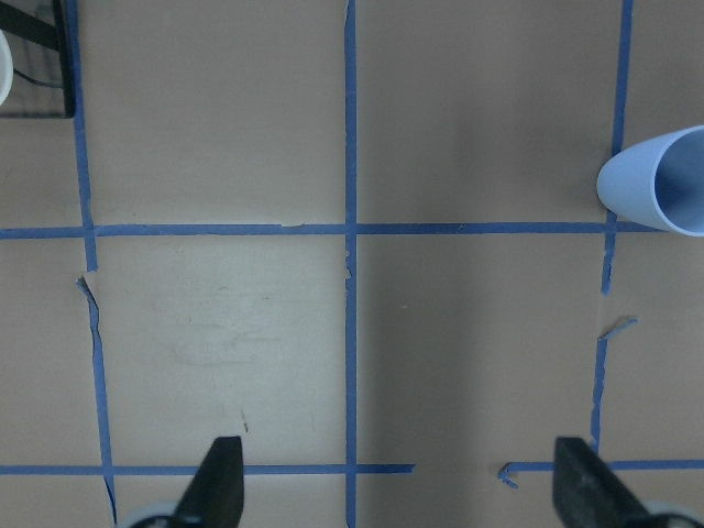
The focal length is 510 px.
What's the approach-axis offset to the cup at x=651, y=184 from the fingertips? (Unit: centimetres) 21.1 cm
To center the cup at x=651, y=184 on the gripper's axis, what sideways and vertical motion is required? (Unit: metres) 0.195 m right; 0.092 m up
